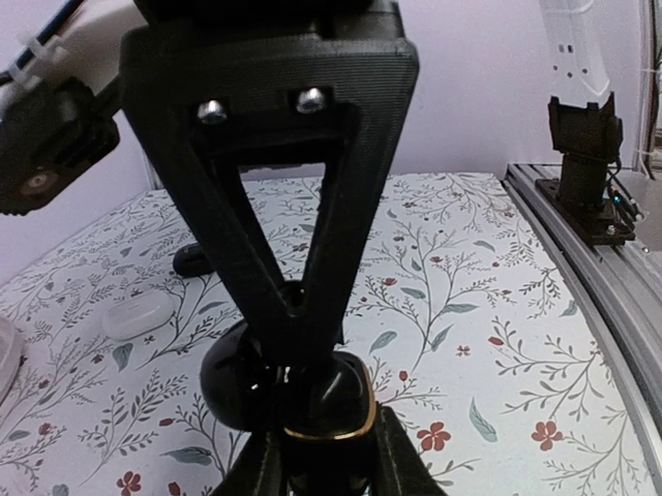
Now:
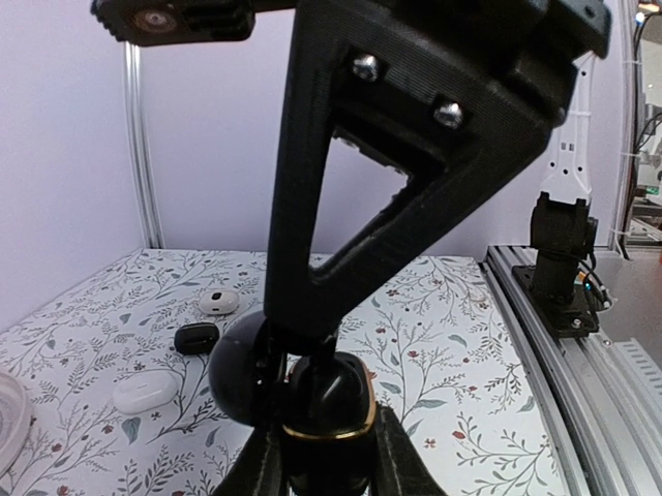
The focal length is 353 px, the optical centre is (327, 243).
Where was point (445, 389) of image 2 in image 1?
[475, 292]
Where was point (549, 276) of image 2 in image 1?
[577, 181]
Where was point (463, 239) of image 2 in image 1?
[481, 156]
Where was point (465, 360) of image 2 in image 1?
[495, 264]
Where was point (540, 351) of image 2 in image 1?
[575, 257]
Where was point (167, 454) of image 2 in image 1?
[158, 378]
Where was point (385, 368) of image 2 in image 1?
[406, 274]
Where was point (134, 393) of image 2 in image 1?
[125, 314]
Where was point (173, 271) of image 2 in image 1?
hidden
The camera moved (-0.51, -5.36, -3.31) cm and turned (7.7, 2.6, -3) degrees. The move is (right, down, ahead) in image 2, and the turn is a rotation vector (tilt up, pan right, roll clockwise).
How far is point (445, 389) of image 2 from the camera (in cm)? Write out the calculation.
Same point in image 1: (475, 292)
Lens distortion: too large to triangulate
Depth by eye ≈ 29.6 cm
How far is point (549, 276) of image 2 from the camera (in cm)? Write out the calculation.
Same point in image 1: (577, 181)
Lens distortion: too large to triangulate
Depth by eye ≈ 39.8 cm
